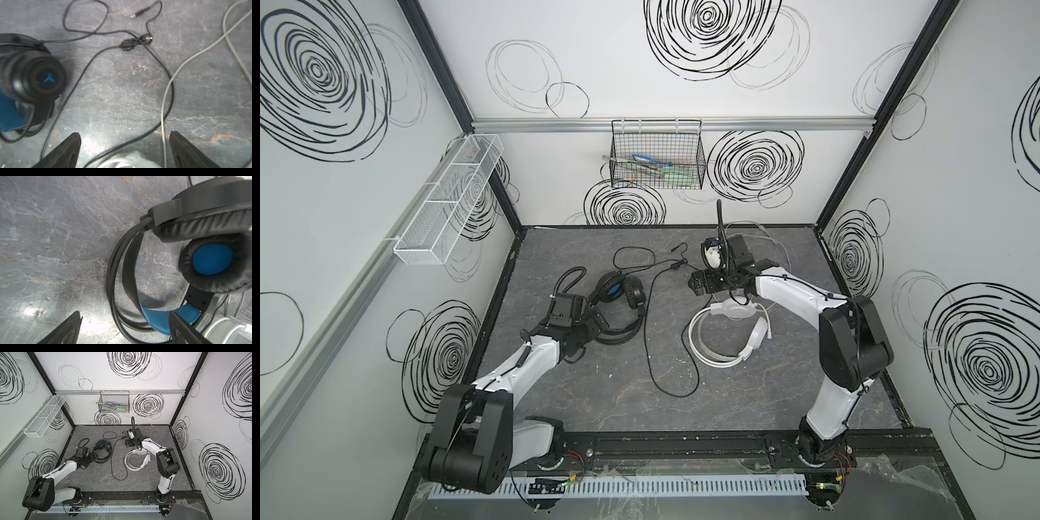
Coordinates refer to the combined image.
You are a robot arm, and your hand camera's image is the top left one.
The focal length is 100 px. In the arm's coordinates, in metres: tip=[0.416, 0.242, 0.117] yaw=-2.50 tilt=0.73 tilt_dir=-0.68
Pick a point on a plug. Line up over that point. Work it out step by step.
Plug: at (136, 14)
Going straight down, the gripper lands at: (134, 121)
Error right in the image: about 0.013 m
Error up in the image: about 0.224 m
Image right, in the arm's axes = (cos(yaw), sin(yaw)) = (cos(-2.50), sin(-2.50)) = (-0.801, -0.598)
Image up, in the arm's axes = (-sin(yaw), cos(yaw)) = (0.598, -0.801)
Move = error right * image right + error up * image up = 0.013 * (-0.801, -0.598) + 0.224 * (0.598, -0.801) = (0.124, -0.187) m
Target = tip + move = (0.416, 0.242) + (0.124, -0.187) = (0.540, 0.055) m
Distance to move = sqrt(0.124^2 + (-0.187)^2) = 0.224 m
Lined up before the move (within 0.02 m)? 0.224 >= 0.02, so no
